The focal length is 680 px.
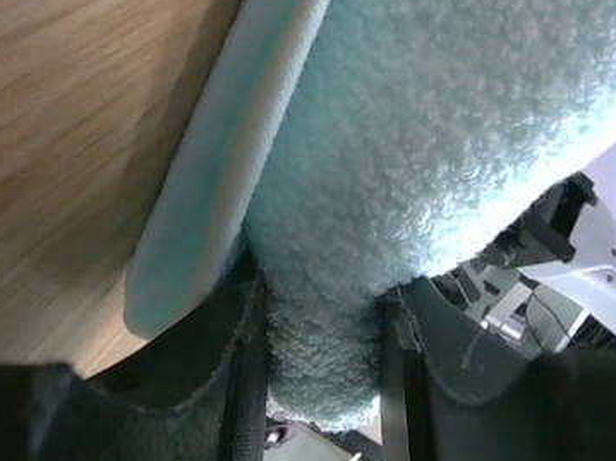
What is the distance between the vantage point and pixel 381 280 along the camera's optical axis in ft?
0.39

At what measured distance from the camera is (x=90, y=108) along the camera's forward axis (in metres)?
0.08

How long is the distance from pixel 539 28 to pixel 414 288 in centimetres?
4.7

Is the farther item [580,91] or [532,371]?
[580,91]

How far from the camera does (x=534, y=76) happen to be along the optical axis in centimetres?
10.2

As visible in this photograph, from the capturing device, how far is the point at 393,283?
118 millimetres

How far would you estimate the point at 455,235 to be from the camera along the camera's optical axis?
4.67 inches

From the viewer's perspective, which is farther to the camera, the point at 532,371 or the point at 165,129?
the point at 165,129

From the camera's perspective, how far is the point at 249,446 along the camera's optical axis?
0.10m

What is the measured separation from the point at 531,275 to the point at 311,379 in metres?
0.36

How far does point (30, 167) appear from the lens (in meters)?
0.07

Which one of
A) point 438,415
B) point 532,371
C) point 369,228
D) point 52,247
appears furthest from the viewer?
point 369,228

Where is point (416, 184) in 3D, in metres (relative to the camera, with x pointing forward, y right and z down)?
(0.110, 0.018, -0.008)

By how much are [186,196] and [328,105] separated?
0.03 meters

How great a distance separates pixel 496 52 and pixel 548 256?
365mm

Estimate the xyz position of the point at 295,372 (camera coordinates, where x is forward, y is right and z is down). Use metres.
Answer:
(0.132, -0.002, 0.027)

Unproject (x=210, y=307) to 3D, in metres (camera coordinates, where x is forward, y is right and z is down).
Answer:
(0.107, -0.015, 0.012)

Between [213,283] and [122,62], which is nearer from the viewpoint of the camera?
[122,62]

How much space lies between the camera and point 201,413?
63mm

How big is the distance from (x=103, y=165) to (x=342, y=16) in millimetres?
44

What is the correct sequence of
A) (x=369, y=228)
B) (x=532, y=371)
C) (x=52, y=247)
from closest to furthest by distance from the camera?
(x=532, y=371), (x=52, y=247), (x=369, y=228)

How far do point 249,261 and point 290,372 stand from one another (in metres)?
0.02

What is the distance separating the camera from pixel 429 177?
110 millimetres
